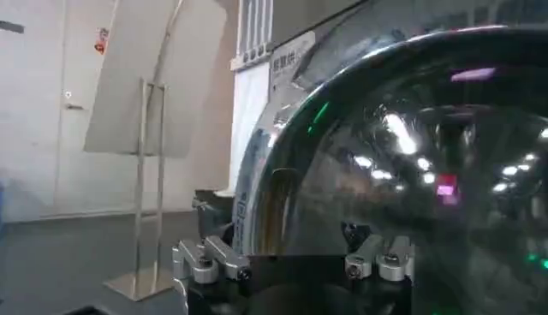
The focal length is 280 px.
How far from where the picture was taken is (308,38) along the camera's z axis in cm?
42.6

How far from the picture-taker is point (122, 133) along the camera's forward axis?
112.6cm

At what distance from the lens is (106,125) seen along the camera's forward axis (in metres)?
1.078

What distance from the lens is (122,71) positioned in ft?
3.559

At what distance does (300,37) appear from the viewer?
444 mm

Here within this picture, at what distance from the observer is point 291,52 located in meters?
0.458

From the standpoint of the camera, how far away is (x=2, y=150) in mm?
1842

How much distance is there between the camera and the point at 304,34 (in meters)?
0.435

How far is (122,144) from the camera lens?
1.136 metres
